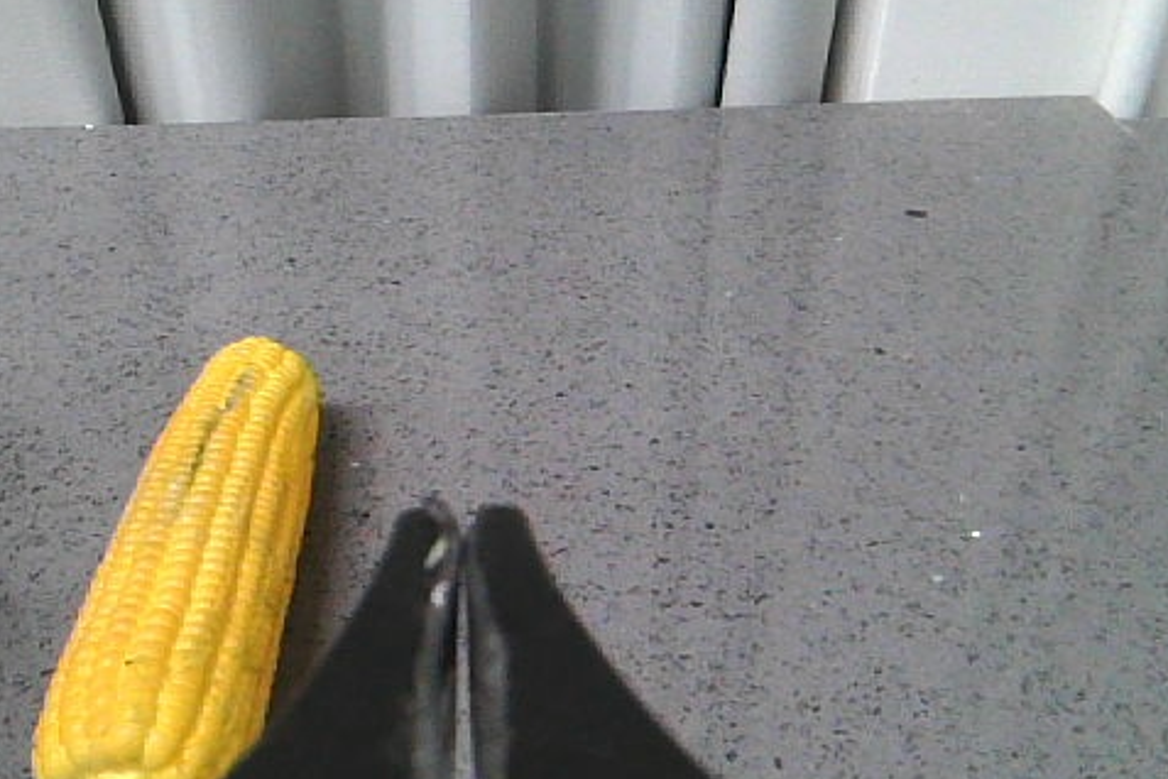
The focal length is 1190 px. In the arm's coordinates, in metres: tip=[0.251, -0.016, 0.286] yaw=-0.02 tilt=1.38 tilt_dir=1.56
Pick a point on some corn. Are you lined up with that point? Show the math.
Corn: pixel (160, 692)
Where the gripper would land if lowered vertically: below the picture
Offset right in the picture ~ -0.072 m
Offset up in the picture ~ 0.094 m
Picture right, in the arm's axes = (cos(yaw), sin(yaw)) = (cos(-0.02), sin(-0.02)) = (1.000, -0.020)
Picture up, in the arm's axes = (-sin(yaw), cos(yaw)) = (0.020, 1.000)
Move = offset right * picture right + offset up * picture up = -0.072 * (1.000, -0.020) + 0.094 * (0.020, 1.000) = (-0.070, 0.095) m
New position = tip + move = (0.251, -0.016) + (-0.070, 0.095) = (0.181, 0.079) m
Length of the move = sqrt((-0.070)**2 + 0.095**2) = 0.118 m
Lined up (within 0.02 m)? 0.118 >= 0.02, so no
